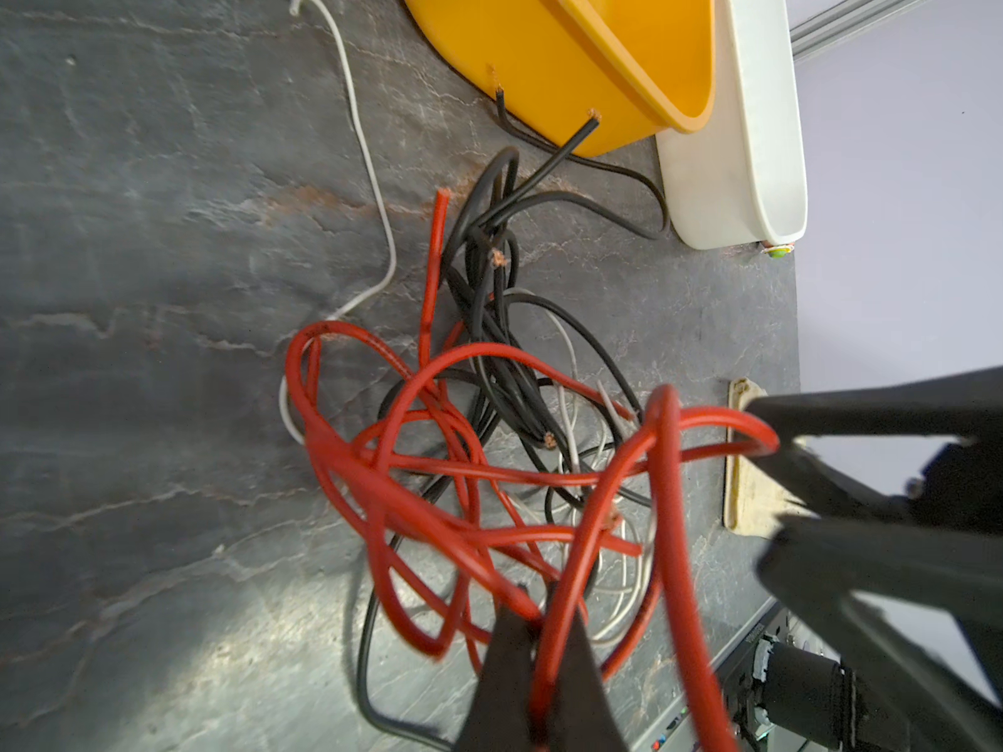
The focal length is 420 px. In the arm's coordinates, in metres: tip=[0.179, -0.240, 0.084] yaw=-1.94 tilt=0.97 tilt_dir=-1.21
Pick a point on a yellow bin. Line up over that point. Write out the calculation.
Yellow bin: pixel (618, 58)
Going straight down, the gripper lands at: (366, 550)
Gap right in the image ≈ 0.049 m
Gap up in the image ≈ 0.157 m
Image right, in the arm's axes = (cos(yaw), sin(yaw)) = (cos(-1.94), sin(-1.94)) = (-0.361, -0.933)
Image up, in the arm's axes = (-sin(yaw), cos(yaw)) = (0.933, -0.361)
Move = gap right * image right + gap up * image up = 0.049 * (-0.361, -0.933) + 0.157 * (0.933, -0.361) = (0.129, -0.102) m
New position = tip + move = (0.179, -0.240) + (0.129, -0.102) = (0.308, -0.342) m
Length of the move = sqrt(0.129^2 + (-0.102)^2) = 0.164 m
Already lined up (within 0.02 m)? 0.164 >= 0.02, so no
